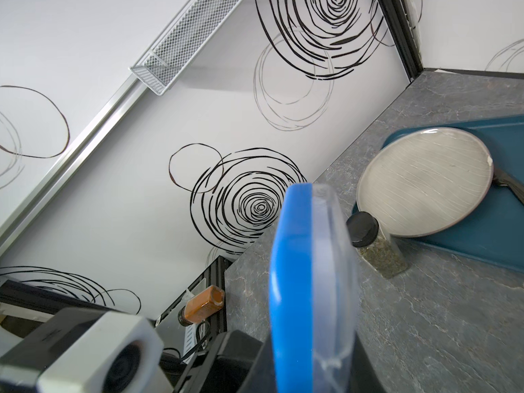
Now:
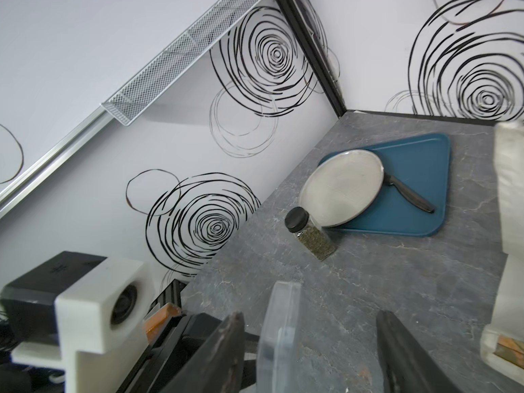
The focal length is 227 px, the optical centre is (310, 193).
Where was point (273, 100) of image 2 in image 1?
[329, 57]
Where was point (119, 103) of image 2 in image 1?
[154, 67]
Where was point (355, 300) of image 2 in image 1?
[439, 352]
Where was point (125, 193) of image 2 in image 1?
[168, 168]
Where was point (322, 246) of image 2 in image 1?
[391, 264]
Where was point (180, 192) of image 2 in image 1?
[223, 169]
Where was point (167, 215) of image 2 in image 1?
[210, 193]
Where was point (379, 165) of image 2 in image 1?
[485, 155]
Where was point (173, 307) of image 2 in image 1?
[216, 290]
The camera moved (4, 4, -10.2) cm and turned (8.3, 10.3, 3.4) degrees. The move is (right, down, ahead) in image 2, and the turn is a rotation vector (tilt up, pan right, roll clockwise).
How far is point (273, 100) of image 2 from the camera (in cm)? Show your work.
Match in image 1: (329, 57)
Lens distortion: small, but non-square pixels can throw off triangulation
Estimated depth ≈ 67.2 cm
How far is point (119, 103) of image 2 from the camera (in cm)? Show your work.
Match in image 1: (154, 67)
Lens distortion: small, but non-square pixels can throw off triangulation
Estimated depth ≈ 43.9 cm
